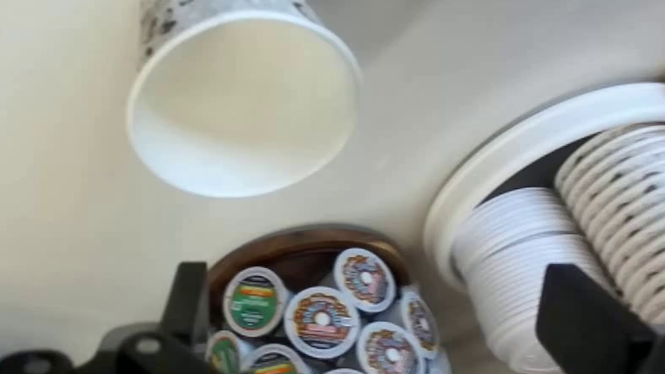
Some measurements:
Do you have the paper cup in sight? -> Yes.
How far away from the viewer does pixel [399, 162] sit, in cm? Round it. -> 45 cm.
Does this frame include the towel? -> No.
